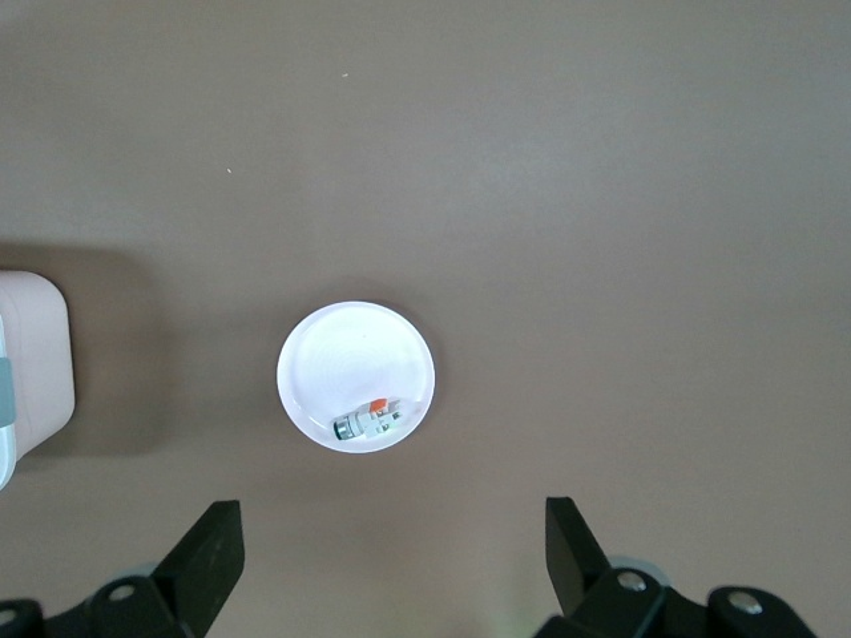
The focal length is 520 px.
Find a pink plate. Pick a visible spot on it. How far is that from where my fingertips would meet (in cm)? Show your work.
Where the fingertips would meet: pixel (394, 508), depth ≈ 16.4 cm
Pink plate: pixel (349, 348), depth ≈ 61.2 cm
Forward = object depth − fingertip depth = 61.2 − 16.4 = 44.8 cm
Right of the fingertips ≈ -8.3 cm
Down from the fingertips ≈ -2.7 cm
Straight-line distance = √(forward² + right² + down²) = √(44.8² + (-8.3)² + (-2.7)²) = 45.6 cm
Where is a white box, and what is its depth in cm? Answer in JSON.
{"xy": [35, 359], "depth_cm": 52.8}
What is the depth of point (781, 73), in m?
0.567
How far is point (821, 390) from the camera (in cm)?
63.2
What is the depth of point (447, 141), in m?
0.576
